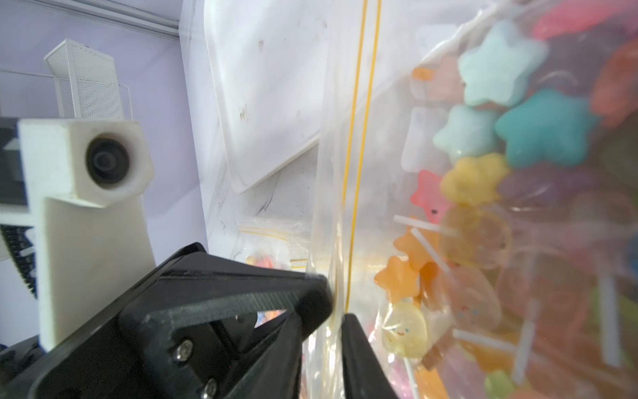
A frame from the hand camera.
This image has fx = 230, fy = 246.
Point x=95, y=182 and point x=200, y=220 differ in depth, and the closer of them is point x=95, y=182.
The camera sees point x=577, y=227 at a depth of 6.8 cm.
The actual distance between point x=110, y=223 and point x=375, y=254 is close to 14.3 cm.
